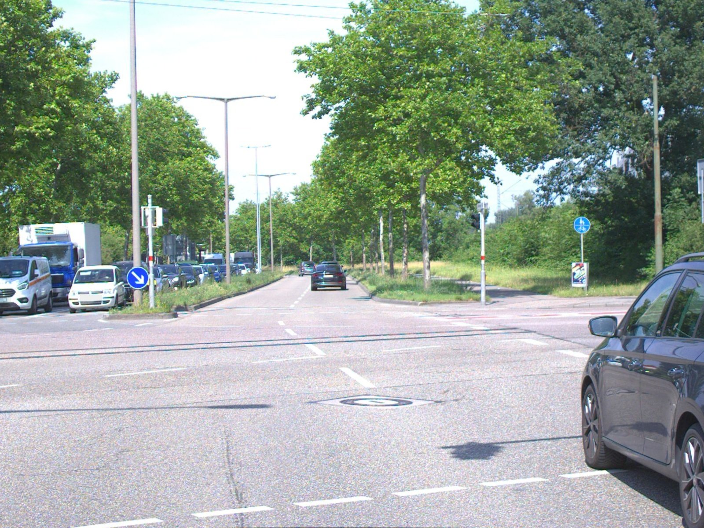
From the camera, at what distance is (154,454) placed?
11.1 m

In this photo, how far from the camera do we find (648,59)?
67633 millimetres

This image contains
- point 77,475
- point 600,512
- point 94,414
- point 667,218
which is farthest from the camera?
point 667,218

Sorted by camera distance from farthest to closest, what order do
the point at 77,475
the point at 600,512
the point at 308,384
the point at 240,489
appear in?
1. the point at 308,384
2. the point at 77,475
3. the point at 240,489
4. the point at 600,512

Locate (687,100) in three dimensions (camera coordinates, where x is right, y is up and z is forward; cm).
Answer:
(1420, 685, 6397)

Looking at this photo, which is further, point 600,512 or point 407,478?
point 407,478

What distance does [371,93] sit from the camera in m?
61.7

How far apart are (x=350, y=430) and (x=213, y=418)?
4.94 feet

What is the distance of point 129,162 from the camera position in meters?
75.7

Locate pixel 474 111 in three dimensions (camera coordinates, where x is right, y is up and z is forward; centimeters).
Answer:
(443, 548, 5480)

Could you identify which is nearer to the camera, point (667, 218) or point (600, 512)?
point (600, 512)

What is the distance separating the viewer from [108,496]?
30.2ft

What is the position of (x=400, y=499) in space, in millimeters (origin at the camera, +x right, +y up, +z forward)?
(292, -1403, 9063)

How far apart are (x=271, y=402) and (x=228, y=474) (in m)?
4.72

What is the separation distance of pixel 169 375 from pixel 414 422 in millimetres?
5943

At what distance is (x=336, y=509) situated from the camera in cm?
875

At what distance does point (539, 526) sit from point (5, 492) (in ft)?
11.2

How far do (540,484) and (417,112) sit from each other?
5035cm

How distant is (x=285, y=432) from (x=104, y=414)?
7.44ft

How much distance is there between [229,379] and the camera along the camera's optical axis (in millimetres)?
17705

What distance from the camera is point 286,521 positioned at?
8365 mm

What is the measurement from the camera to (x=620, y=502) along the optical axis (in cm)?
900

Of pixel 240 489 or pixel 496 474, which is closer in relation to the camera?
pixel 240 489
